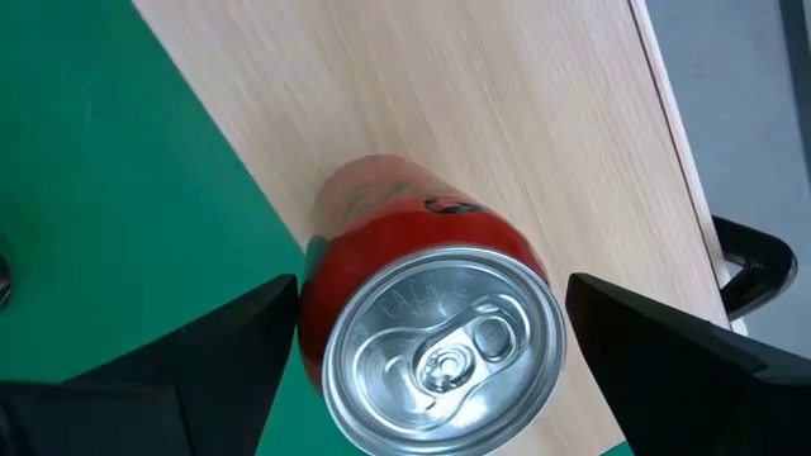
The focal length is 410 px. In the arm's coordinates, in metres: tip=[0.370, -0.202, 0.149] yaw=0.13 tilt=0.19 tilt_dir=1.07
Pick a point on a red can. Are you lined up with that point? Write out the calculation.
Red can: pixel (431, 336)
Going straight down, the gripper lands at: (442, 295)
Error right in the image ≈ -0.007 m
Error up in the image ≈ -0.001 m
Image right, in the arm's axes = (cos(yaw), sin(yaw)) = (cos(0.13), sin(0.13)) = (0.992, 0.130)
Image up, in the arm's axes = (-sin(yaw), cos(yaw)) = (-0.130, 0.992)
Move = error right × image right + error up × image up = -0.007 × (0.992, 0.130) + (-0.001) × (-0.130, 0.992) = (-0.007, -0.002) m
Target = tip + move = (0.370, -0.202) + (-0.007, -0.002) = (0.363, -0.204) m
Distance to move = √((-0.007)² + (-0.002)²) = 0.007 m
Lined up (within 0.02 m)? 0.007 < 0.02, so yes
